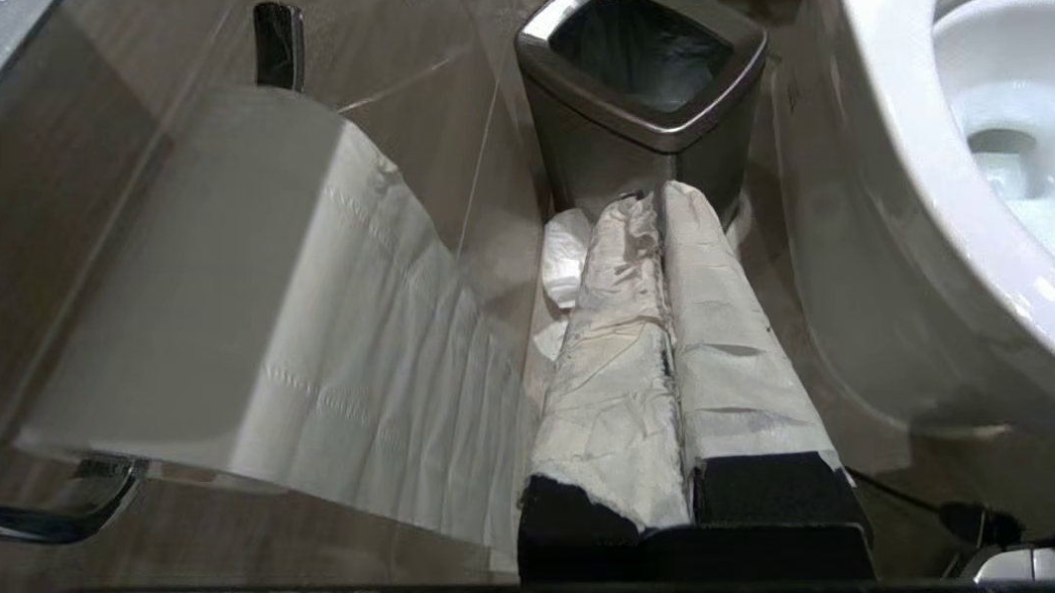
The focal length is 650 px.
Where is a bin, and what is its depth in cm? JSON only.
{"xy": [642, 66], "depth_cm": 73.8}
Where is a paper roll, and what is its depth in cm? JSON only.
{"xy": [204, 276], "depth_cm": 16.6}
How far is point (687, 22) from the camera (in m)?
0.66
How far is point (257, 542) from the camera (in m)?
0.31
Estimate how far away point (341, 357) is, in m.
0.19
